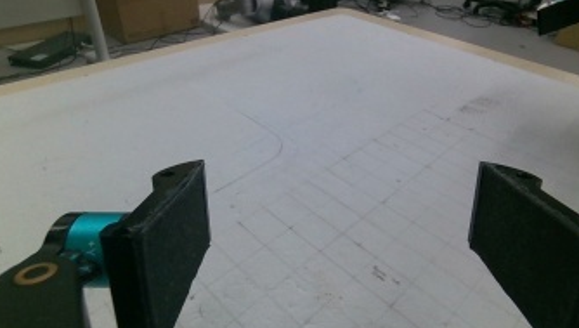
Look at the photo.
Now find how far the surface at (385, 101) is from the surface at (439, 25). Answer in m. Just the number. 2.850
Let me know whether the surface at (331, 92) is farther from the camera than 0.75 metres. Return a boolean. False
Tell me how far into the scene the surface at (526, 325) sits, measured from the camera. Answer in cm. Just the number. 17.7
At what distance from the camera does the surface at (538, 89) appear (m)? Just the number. 0.401
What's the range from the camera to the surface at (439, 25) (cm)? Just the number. 281.7
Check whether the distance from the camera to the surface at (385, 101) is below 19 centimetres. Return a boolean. False
